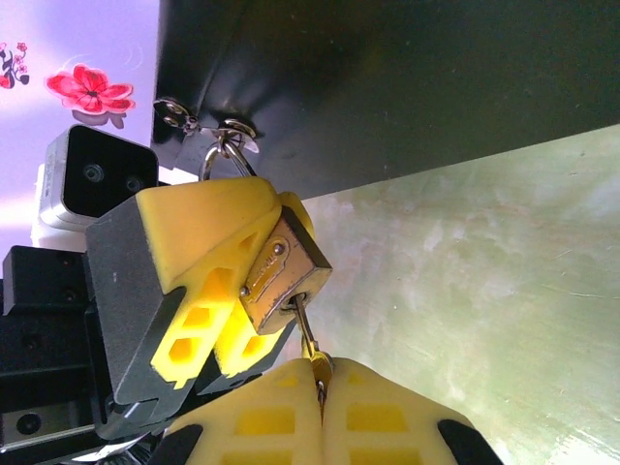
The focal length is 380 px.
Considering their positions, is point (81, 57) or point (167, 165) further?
point (81, 57)

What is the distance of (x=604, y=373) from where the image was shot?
0.322 ft

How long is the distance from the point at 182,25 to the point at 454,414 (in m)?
0.090

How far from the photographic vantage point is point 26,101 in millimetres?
552

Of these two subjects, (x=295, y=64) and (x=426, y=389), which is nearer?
(x=295, y=64)

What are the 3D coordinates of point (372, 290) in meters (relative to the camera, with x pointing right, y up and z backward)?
(0.032, -0.030, -0.202)

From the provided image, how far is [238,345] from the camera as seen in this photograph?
0.125 meters

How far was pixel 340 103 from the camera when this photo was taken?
9.4 cm

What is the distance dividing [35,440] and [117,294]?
4.8 cm

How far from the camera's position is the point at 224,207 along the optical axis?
0.104 meters

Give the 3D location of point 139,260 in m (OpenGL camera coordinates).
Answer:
(-0.047, -0.007, -0.102)

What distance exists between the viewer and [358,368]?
85 mm

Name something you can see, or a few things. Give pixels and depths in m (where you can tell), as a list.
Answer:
- key (306, 333)
- padlock (284, 276): 0.103 m

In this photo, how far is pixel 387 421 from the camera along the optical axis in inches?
2.83

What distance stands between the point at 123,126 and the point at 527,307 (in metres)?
0.640

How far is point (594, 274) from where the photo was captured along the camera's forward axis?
10.3cm

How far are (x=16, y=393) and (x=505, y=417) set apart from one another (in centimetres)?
15.1
